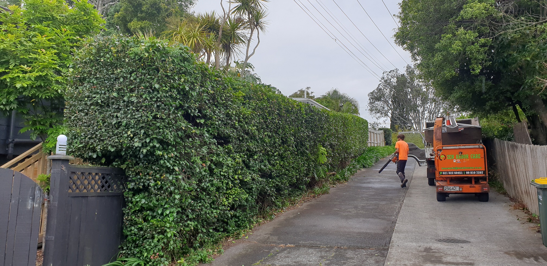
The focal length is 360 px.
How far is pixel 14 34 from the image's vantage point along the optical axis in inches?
244

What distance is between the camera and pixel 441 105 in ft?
144

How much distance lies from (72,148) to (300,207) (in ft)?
18.7

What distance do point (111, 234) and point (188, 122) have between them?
1.86 meters

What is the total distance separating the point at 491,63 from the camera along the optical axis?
10.8 m

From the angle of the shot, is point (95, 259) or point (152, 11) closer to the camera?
point (95, 259)

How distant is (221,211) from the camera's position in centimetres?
587

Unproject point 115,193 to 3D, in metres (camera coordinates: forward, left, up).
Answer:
(4.75, 2.07, -0.79)

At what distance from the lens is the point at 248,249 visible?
5805 millimetres

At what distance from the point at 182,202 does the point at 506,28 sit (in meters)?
9.95

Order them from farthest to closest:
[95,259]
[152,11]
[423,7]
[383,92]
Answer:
[383,92] → [152,11] → [423,7] → [95,259]

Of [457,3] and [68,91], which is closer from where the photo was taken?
[68,91]

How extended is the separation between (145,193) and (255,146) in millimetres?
2640

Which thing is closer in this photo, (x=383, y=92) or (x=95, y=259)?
(x=95, y=259)

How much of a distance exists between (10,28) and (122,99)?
10.9ft

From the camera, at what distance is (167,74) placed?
474cm

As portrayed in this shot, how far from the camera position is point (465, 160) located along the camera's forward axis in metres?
9.46

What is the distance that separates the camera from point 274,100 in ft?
26.2

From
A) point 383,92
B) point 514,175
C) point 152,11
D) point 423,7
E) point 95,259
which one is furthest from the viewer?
point 383,92

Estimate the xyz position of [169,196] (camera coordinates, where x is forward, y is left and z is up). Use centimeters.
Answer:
(479, 137, -84)

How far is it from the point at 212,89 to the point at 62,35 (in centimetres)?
299

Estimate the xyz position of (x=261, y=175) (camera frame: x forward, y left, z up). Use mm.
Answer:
(7629, 248, -892)

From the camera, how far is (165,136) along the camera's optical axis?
4594 mm
